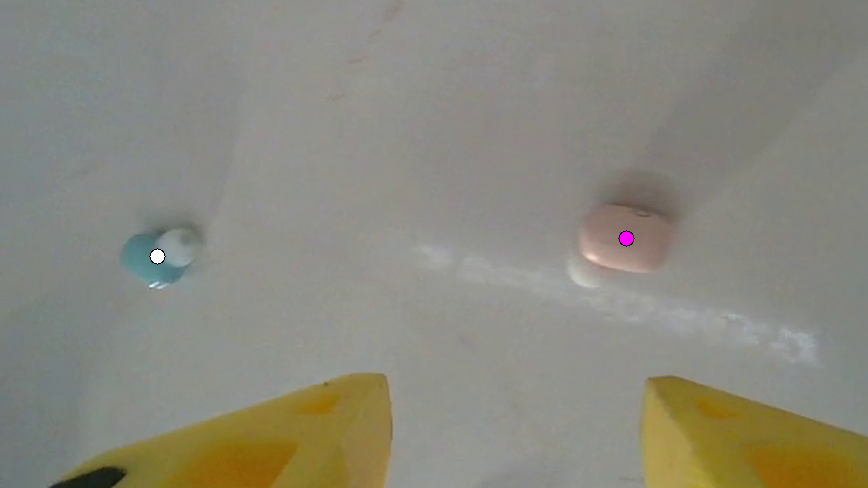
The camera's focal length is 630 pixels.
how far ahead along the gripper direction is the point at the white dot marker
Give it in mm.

Around 103mm.

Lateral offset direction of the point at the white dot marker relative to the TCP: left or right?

Left.

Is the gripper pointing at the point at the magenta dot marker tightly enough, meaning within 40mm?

Yes.

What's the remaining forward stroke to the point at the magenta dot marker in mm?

Around 65mm.

